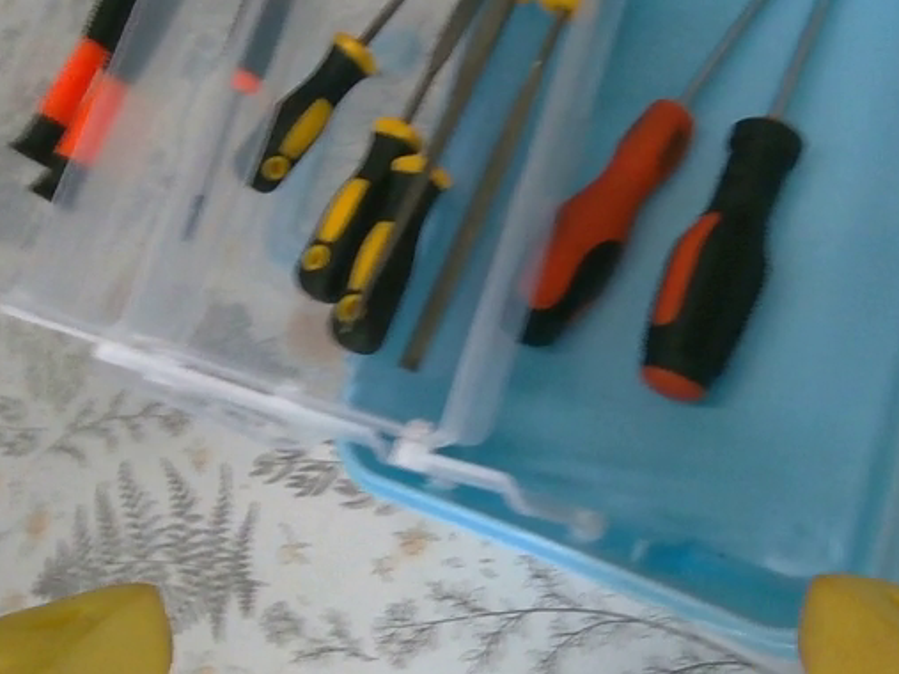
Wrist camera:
Where should a highlight box go to cover the red screwdriver at (605,219), left or right? right
To move the blue tray at (827,387) toward the middle of the image, do I slide it left or right? left
